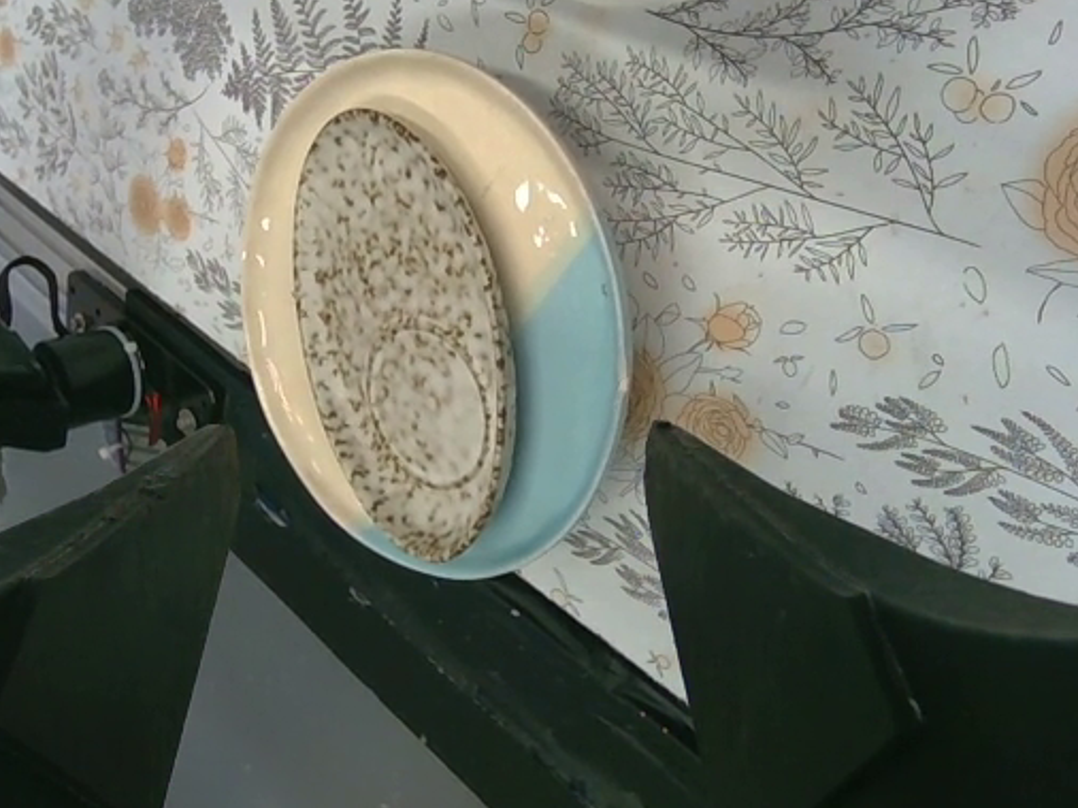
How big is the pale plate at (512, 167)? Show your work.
True span ≈ 20.0 cm
Edge pixels: (396, 52), (471, 575)
Apparent span = sqrt((471 - 396)^2 + (575 - 52)^2) = 528 px
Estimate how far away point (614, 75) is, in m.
0.305
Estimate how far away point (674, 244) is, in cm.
30.2
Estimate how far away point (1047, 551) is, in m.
0.241
